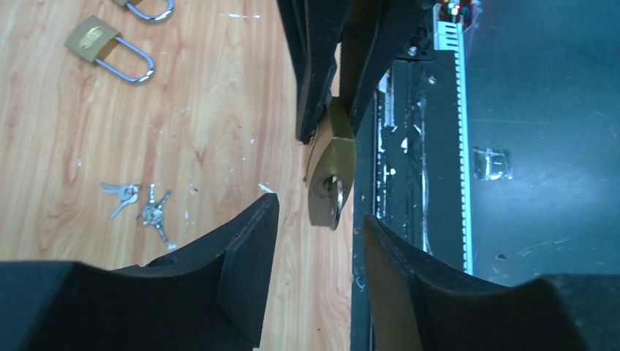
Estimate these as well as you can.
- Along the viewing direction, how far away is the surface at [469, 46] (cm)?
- 47.4cm
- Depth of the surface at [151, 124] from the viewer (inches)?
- 16.2in
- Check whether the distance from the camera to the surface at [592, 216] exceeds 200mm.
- yes
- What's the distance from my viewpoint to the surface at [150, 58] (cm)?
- 42.4cm
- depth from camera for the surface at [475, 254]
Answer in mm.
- 414mm
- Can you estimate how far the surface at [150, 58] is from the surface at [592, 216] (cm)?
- 65.1cm
